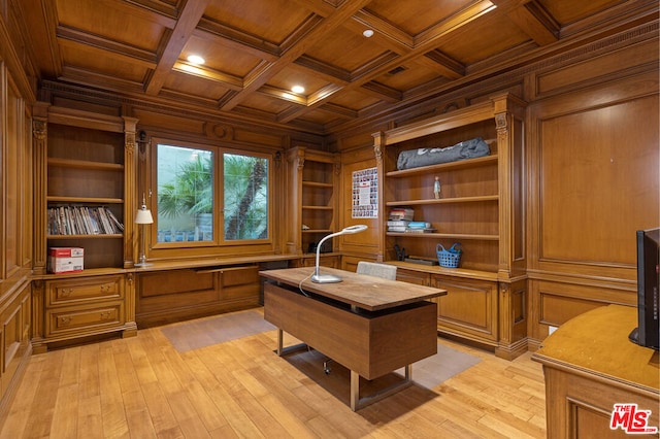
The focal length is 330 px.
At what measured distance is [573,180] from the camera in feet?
9.51

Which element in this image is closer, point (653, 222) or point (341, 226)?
point (653, 222)

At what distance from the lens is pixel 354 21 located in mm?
2533

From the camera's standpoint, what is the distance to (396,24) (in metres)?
2.68

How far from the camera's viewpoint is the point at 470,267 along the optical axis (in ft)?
12.0

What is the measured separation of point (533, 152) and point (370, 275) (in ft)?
6.40

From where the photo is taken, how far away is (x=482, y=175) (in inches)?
140

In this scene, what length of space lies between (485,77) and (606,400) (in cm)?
323

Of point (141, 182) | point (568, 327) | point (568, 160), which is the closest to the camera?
point (568, 327)

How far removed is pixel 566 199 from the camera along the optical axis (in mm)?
2941

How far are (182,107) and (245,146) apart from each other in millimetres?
975

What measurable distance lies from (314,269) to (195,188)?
219cm

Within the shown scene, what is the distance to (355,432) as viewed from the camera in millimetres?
1979

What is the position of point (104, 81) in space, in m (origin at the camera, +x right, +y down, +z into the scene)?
(-2.44, -1.49, 3.57)

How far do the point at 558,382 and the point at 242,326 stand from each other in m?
3.41

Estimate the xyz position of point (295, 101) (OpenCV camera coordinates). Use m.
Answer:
(-0.44, -1.49, 4.16)

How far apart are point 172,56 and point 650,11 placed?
3.77 m

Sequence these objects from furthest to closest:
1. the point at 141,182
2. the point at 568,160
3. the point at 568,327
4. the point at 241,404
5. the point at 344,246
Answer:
the point at 344,246 → the point at 141,182 → the point at 568,160 → the point at 241,404 → the point at 568,327

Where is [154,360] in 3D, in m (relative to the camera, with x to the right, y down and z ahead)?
(-1.60, 1.28, 3.00)

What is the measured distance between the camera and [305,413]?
2.17 meters

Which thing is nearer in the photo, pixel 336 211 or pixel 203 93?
pixel 203 93

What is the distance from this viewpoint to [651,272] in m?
1.18

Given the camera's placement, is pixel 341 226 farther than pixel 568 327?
Yes
